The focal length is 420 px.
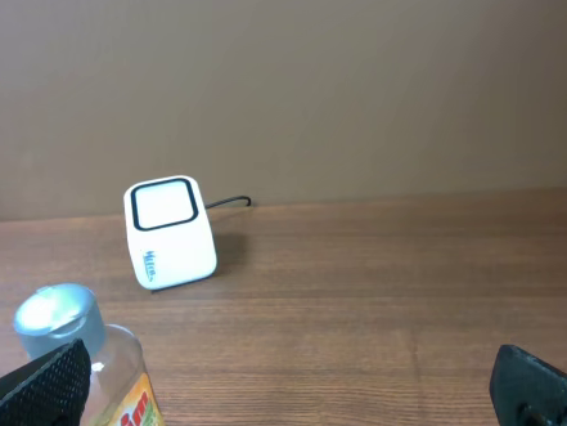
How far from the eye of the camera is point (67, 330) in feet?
0.550

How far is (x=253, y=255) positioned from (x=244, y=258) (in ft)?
0.038

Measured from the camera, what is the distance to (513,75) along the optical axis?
52.0 cm

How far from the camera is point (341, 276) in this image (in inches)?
17.75

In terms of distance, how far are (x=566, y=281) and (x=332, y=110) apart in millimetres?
336

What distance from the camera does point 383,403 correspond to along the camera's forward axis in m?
0.302

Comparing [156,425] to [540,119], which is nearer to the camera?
[156,425]

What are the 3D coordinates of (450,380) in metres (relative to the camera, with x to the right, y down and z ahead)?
(0.128, 0.128, 0.315)

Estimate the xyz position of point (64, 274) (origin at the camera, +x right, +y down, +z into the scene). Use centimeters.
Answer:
(-26.8, 7.6, 51.4)

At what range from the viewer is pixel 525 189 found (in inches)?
23.21

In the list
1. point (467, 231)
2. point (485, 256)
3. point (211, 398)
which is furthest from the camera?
point (467, 231)

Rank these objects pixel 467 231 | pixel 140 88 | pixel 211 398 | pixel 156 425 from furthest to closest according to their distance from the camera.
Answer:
pixel 140 88 > pixel 467 231 > pixel 211 398 > pixel 156 425

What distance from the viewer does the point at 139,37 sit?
21.44 inches

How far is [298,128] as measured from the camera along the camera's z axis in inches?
22.79

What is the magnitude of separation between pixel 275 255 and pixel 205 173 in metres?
0.195

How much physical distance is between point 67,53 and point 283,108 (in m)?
0.301

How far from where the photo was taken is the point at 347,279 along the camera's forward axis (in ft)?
1.459

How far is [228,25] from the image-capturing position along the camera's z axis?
1.725 ft

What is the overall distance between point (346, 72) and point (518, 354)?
19.72 inches

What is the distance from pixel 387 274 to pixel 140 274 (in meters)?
0.265

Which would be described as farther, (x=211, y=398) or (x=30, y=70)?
(x=30, y=70)

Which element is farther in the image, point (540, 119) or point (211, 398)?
point (540, 119)

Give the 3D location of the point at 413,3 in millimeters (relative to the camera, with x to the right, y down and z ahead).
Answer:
(156, -251, 493)
